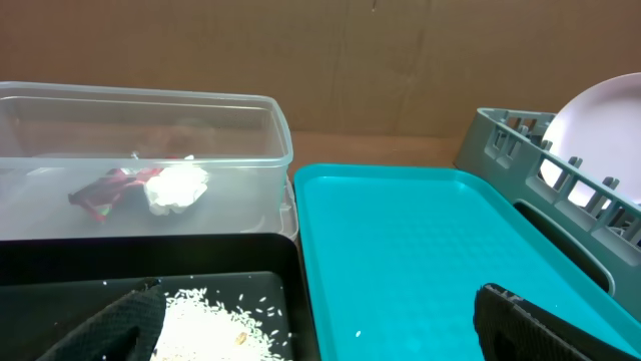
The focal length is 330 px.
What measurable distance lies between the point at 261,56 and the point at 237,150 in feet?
0.62

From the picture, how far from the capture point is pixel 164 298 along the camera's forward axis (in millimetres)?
95

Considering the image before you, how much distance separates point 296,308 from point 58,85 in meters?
0.38

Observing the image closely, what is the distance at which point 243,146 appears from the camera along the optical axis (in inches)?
18.04

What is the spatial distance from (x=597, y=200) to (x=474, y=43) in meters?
0.37

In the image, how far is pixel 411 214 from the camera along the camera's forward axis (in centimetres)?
42.8

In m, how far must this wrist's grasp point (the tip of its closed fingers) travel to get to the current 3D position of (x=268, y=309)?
0.20

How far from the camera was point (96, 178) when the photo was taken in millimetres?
262

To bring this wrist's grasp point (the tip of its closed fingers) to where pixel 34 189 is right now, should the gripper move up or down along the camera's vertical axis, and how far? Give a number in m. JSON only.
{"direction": "up", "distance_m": 0.028}

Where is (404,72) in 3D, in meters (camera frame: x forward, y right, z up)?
(0.605, 0.154, 0.203)

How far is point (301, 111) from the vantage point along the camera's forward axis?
61.0cm

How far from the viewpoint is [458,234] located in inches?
15.93

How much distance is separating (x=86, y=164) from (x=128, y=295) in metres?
0.23

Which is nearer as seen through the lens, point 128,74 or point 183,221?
point 183,221

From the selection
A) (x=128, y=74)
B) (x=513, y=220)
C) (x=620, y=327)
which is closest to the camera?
(x=620, y=327)

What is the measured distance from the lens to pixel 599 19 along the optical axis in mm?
620

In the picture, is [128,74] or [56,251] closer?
[56,251]

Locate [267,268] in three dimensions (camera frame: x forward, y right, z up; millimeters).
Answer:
(311, -51, -83)

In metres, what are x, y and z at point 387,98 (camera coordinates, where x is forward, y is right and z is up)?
(0.625, 0.126, 0.159)

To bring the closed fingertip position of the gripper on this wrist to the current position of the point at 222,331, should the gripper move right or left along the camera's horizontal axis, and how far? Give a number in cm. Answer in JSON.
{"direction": "left", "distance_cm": 7.7}

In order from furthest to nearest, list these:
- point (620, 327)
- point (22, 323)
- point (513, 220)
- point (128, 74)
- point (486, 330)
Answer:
point (128, 74) → point (513, 220) → point (620, 327) → point (22, 323) → point (486, 330)

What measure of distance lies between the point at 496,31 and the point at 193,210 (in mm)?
611

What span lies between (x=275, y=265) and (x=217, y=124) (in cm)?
22.2

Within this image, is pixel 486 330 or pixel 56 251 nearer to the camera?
pixel 486 330

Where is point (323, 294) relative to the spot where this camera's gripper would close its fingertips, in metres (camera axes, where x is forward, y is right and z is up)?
(0.204, 0.002, -0.070)

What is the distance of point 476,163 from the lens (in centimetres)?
53.0

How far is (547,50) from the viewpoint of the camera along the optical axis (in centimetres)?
63.5
